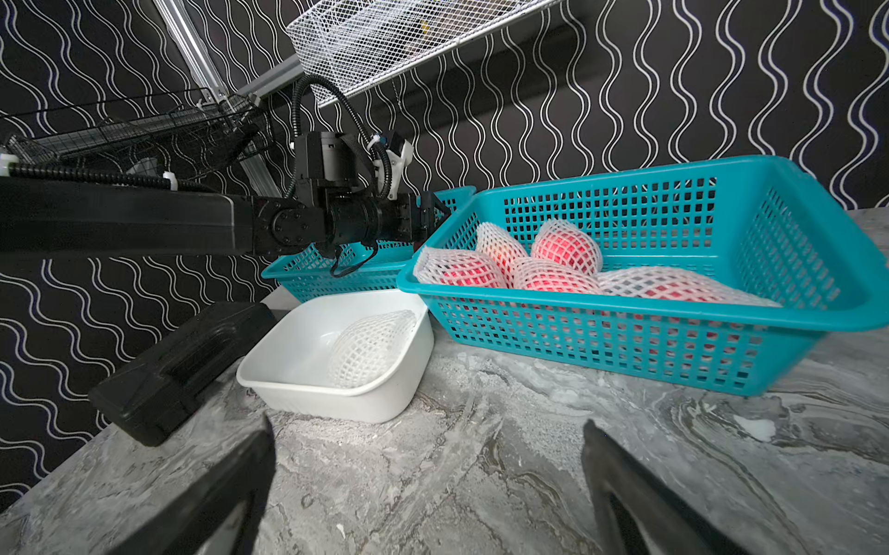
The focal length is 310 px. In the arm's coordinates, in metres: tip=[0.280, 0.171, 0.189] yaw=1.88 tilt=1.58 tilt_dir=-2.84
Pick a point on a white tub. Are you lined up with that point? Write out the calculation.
White tub: at (336, 408)
Spot straight below the gripper: below the image
Error right in the image ≈ -0.152 m
Error up in the image ≈ 0.174 m
Image right, in the arm's axes = (cos(yaw), sin(yaw)) = (cos(1.88), sin(1.88)) = (-0.304, 0.953)
Image up, in the arm's axes = (-sin(yaw), cos(yaw)) = (-0.953, -0.304)
Move = error right × image right + error up × image up = -0.152 × (-0.304, 0.953) + 0.174 × (-0.953, -0.304) = (-0.120, -0.198) m
Target = tip + move = (0.280, 0.171) + (-0.120, -0.198) = (0.160, -0.027) m
Distance to move = √((-0.120)² + (-0.198)²) = 0.232 m
Lined up (within 0.02 m)? 0.232 ≥ 0.02, so no
